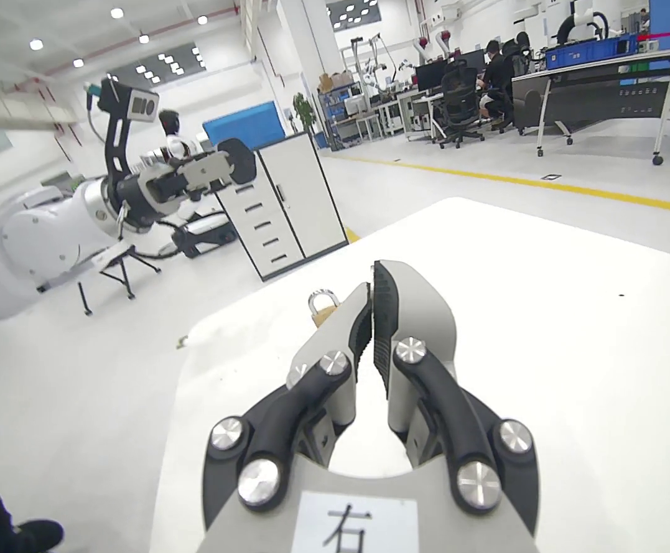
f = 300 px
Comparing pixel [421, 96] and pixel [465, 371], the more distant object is pixel [421, 96].
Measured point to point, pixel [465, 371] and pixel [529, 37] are 4.7 metres apart.
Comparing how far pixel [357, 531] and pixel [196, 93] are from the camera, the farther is pixel [196, 93].
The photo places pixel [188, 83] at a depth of 5.4 metres.
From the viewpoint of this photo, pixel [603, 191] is 1.7 metres away.
